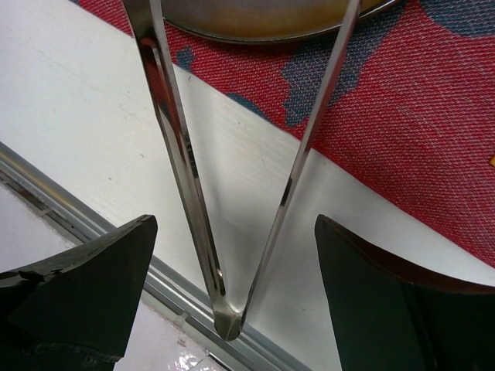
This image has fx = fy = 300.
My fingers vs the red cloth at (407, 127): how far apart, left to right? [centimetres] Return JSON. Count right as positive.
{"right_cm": 8.2}
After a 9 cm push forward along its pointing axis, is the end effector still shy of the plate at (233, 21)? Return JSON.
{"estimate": false}
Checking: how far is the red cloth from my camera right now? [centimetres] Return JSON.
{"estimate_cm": 14.3}
